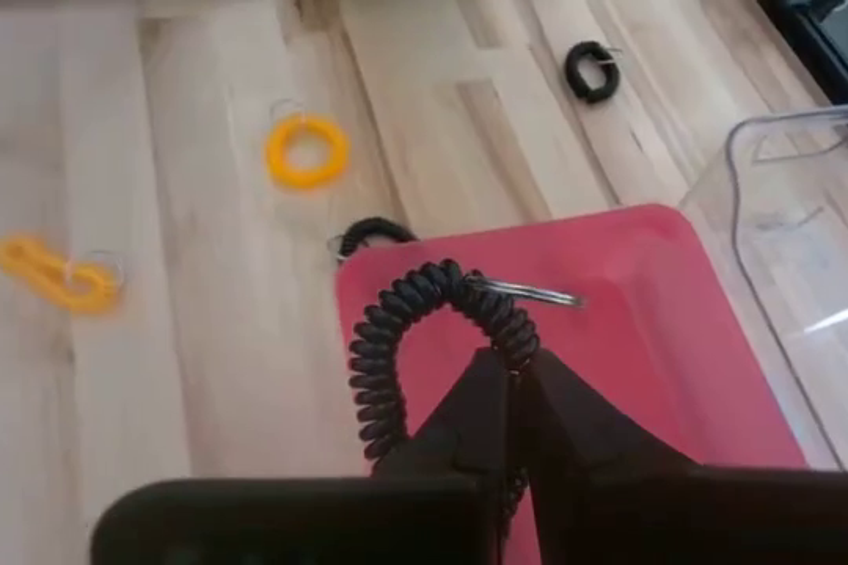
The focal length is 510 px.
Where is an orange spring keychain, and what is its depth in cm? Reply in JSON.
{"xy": [79, 284], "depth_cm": 26.6}
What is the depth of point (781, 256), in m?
0.359
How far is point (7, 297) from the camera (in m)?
0.260
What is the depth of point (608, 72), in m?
0.395
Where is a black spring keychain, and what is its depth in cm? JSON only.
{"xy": [584, 49], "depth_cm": 39.5}
